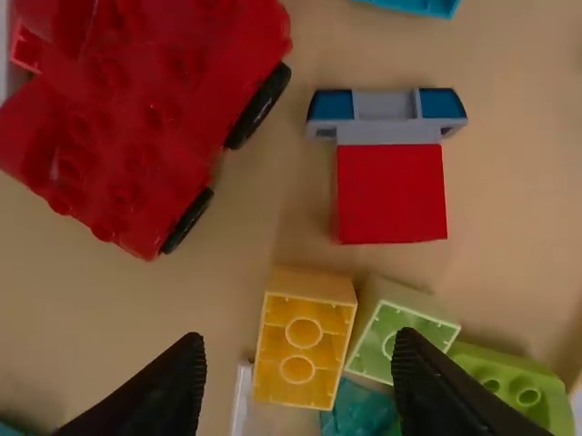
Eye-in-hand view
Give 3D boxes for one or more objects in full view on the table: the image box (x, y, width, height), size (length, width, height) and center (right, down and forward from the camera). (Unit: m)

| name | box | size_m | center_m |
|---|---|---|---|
| red toy block | [336, 144, 111, 100] | [0.033, 0.028, 0.029] | [0.031, -0.010, 0.118] |
| gray and blue toy piece | [306, 88, 161, 57] | [0.050, 0.017, 0.017] | [0.031, -0.034, 0.117] |
| yellow toy block | [253, 267, 104, 143] | [0.049, 0.033, 0.023] | [0.004, 0.046, 0.140] |

